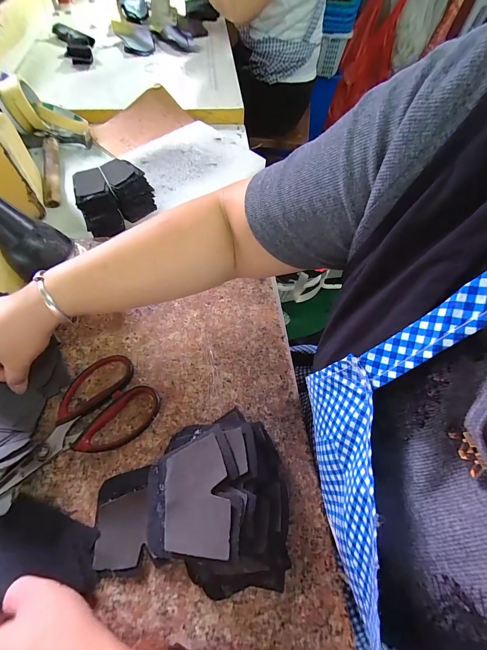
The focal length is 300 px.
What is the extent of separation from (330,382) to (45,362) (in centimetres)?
32.3

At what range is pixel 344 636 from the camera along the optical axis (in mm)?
253

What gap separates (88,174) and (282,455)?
47.5 cm

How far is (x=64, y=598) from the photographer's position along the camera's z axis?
20.8 cm

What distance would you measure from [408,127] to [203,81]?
77.9 centimetres

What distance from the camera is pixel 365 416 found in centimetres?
18.5

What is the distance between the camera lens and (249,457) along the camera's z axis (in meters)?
0.267

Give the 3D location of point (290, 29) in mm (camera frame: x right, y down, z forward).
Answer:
(138, -857, 865)

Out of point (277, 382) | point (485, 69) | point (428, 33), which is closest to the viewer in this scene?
point (485, 69)

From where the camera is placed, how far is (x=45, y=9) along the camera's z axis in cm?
81.5

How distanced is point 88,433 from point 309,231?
29.2cm

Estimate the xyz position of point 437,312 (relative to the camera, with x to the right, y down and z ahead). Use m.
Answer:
(0.104, -0.007, 0.161)

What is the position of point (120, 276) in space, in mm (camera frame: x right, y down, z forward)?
(-117, -46, 285)

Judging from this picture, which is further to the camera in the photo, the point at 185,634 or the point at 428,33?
the point at 428,33

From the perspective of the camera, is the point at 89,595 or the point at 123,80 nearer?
the point at 89,595

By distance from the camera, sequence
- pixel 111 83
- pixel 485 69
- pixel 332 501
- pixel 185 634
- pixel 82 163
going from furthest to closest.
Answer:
1. pixel 111 83
2. pixel 82 163
3. pixel 185 634
4. pixel 332 501
5. pixel 485 69

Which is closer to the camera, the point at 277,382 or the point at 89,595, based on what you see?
the point at 89,595

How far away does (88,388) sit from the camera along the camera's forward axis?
343mm

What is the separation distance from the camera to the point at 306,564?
0.905 feet

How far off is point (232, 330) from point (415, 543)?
0.276 meters

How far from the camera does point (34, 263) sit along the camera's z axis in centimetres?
33.6

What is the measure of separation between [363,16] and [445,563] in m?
1.821

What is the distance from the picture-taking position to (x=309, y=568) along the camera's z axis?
27.4 centimetres
